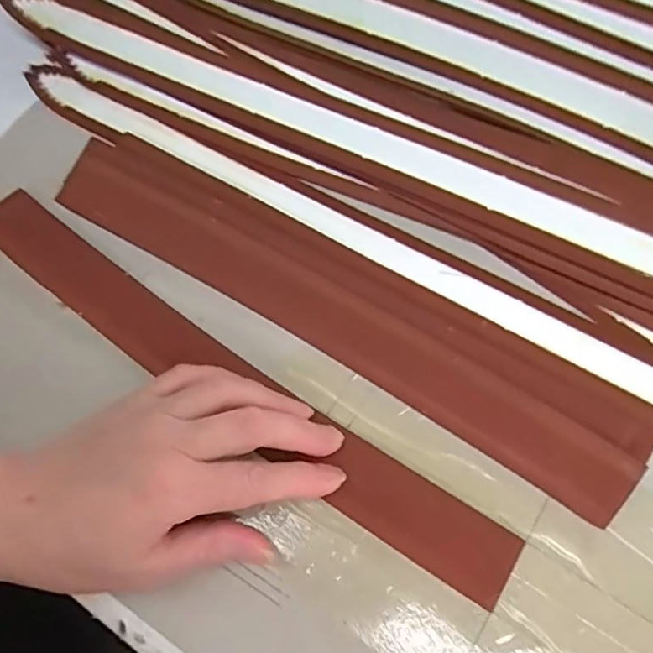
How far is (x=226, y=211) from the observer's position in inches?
12.82

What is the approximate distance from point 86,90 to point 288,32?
0.144m

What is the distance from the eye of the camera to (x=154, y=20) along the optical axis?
376 millimetres

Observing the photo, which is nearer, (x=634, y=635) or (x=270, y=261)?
(x=634, y=635)

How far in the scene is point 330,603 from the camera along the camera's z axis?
254mm

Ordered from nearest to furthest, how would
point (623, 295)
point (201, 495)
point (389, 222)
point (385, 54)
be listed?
point (201, 495) < point (623, 295) < point (389, 222) < point (385, 54)

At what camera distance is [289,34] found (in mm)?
379

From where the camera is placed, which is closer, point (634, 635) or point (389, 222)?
point (634, 635)

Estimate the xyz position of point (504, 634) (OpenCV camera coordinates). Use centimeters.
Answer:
(8.0, 13.9, 24.5)

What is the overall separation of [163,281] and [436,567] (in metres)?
0.217

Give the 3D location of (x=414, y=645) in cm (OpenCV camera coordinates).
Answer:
(4.0, 14.4, 24.6)

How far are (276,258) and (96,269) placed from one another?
0.356ft

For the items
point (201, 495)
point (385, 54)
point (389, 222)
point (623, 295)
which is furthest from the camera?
point (385, 54)

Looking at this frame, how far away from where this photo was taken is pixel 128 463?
9.33 inches

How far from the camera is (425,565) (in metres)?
0.259

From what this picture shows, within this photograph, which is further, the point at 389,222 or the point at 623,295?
the point at 389,222

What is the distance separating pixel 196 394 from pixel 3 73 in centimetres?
30.5

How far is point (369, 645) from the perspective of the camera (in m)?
0.246

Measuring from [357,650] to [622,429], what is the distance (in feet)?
0.527

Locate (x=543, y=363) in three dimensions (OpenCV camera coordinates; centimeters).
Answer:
(11.1, 1.9, 28.2)

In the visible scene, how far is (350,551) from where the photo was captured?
0.263m

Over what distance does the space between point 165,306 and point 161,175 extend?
0.091 metres

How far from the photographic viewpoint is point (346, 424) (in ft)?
0.938
